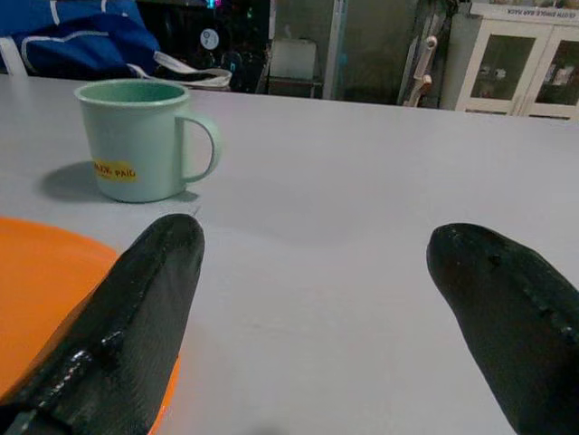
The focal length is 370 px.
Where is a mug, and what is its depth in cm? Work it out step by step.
Location: (133, 117)
Edges: (90, 150), (209, 120)
Apparent span = sqrt((209 - 90)**2 + (150 - 120)**2) = 123 px
Actual span ~ 9.2 cm
Distance = focal length * actual span / apparent span = 370 * 9.2 / 123 = 27.7 cm
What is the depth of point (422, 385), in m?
0.168
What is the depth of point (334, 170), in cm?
37.5
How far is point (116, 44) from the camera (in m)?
0.687
